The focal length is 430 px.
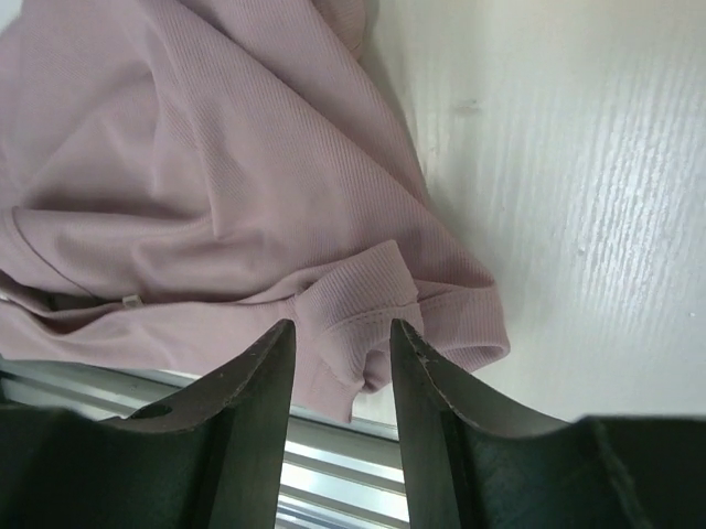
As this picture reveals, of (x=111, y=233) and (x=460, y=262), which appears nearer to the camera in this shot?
(x=460, y=262)

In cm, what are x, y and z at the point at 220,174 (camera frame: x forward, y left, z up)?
(20.2, 6.2, 4.4)

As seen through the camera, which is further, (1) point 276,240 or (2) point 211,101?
(1) point 276,240

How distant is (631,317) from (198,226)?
0.698 ft

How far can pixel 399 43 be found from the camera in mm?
183

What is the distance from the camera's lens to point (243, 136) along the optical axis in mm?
188

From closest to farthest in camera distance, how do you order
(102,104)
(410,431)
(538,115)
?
(410,431), (538,115), (102,104)

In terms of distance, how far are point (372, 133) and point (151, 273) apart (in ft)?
0.492

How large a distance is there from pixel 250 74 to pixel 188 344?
0.165 meters

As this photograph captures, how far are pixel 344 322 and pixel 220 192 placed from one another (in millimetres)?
96

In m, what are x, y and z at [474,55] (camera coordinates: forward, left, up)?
(0.174, -0.050, 0.087)

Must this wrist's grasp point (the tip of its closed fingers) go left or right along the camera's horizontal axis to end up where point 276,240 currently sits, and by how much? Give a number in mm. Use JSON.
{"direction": "left", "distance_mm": 37}

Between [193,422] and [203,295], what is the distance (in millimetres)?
188

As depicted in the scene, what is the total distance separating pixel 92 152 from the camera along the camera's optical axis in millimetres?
226

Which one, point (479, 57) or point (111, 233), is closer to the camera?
point (479, 57)

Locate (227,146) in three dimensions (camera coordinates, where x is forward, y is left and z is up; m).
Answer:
(0.192, 0.056, 0.055)

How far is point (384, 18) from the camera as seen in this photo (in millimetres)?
182

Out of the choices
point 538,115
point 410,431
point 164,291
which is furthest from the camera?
point 164,291

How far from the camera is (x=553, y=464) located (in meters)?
0.039

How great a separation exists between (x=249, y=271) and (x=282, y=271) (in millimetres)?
18

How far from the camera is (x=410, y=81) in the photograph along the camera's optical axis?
0.610 feet

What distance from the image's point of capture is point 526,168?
18.1 centimetres

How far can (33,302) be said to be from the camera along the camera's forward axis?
0.780 ft

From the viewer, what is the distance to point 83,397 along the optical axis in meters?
0.343

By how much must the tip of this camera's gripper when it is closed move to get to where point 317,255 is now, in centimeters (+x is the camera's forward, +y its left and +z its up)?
(6.4, 1.4, 2.7)

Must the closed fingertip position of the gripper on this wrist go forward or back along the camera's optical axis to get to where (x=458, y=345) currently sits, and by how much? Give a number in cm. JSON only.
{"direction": "forward", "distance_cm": 3.5}

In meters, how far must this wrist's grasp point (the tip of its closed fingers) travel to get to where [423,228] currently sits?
0.065
